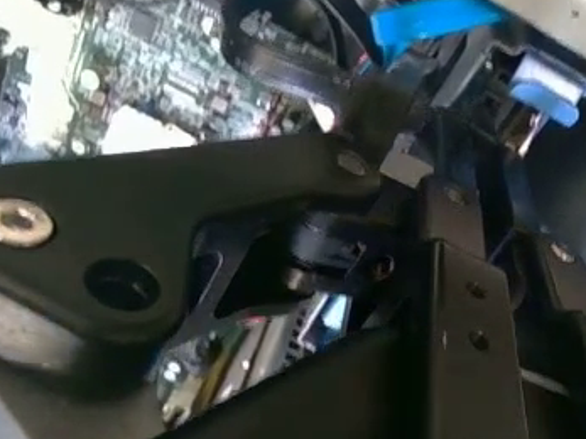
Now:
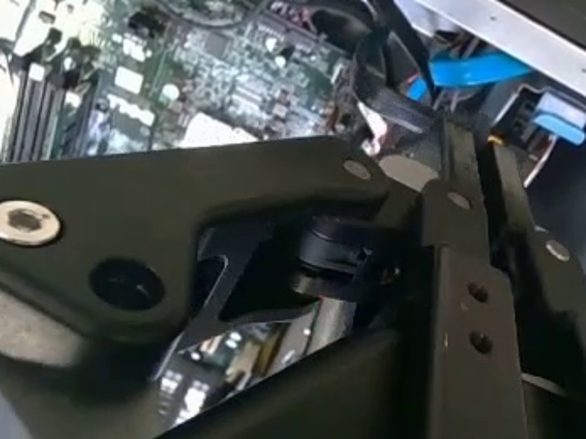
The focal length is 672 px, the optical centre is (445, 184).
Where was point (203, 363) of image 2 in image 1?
hidden
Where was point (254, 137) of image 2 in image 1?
[191, 135]
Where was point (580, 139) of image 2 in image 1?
[571, 118]
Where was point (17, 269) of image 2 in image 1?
on the gripper
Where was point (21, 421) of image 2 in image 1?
on the gripper
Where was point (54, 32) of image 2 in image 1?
out of view
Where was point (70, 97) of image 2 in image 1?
out of view
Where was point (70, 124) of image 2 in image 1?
out of view
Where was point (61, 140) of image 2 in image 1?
out of view
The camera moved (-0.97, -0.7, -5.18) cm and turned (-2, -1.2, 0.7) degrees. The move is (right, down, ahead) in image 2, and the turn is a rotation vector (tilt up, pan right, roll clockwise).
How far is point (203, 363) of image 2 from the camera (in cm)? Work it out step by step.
Same point in image 1: hidden, so can't triangulate
Depth by eye: about 47.5 cm
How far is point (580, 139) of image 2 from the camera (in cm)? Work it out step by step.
Same point in image 1: (571, 118)
Lens distortion: small
With the camera's turn undone = (571, 118) rotated by (2, 1.2, -0.7) degrees = (585, 92)
Shift in y = 92 - 139 = -47 px
Pixels from centre = 92 - 184 = -92 px
Depth = (focal length * move down - pixels from centre * move ahead) / shift = (672 * (-0.7) - (-92) * (-5.18)) / (-47) = (-470.4 - 476.56) / (-47) = -946.96 / (-47) = 20.1 cm
